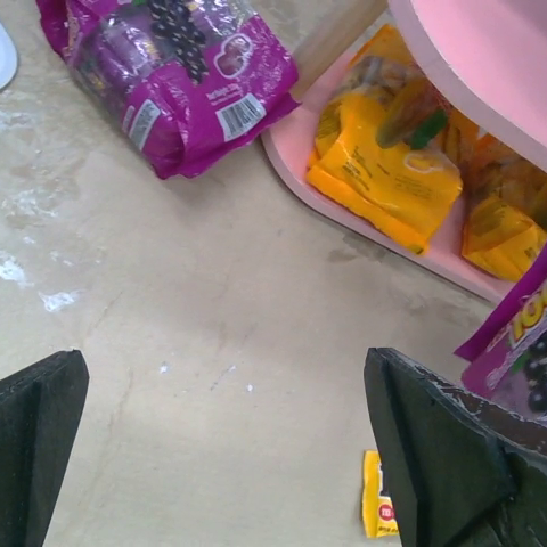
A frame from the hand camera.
Locate the packet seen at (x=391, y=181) in 3D relative to the camera. Output x, y, z in millimetres, where the axes are x right, y up, z forward. Answer: (116, 81, 409)
